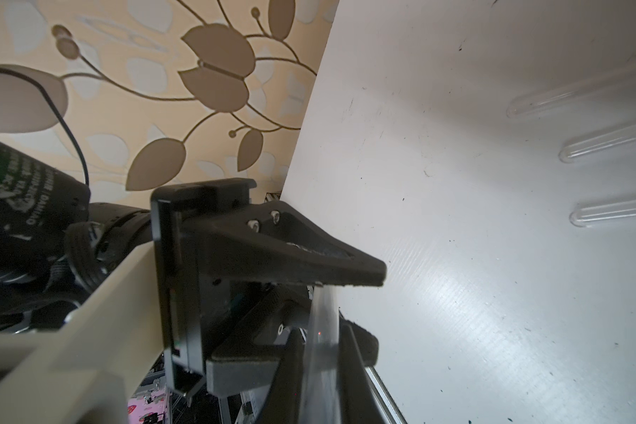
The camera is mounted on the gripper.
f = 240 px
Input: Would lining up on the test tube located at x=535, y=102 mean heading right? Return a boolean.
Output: true
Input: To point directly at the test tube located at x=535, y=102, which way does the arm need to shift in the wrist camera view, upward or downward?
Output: up
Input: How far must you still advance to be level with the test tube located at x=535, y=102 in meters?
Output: 0.163
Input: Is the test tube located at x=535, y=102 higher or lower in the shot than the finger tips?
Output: higher
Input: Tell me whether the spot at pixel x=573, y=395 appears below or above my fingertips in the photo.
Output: below
